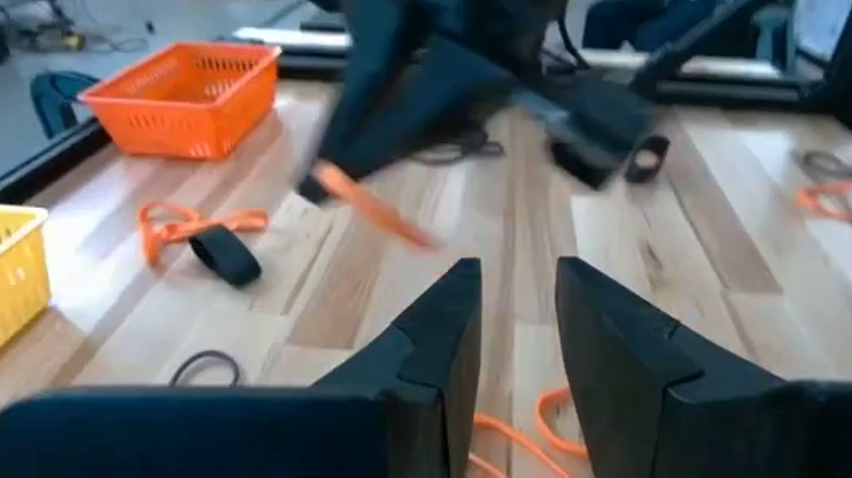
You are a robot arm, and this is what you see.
### Looking at the image, does the orange basket at (181, 105) sit to the right of the end effector? Answer yes or no.
No

### how far r the fingers from the yellow basket at (2, 271)
Give it in inches.
11.5

### How far is the orange basket at (181, 105) from where the picture was taken, in inches?
16.3

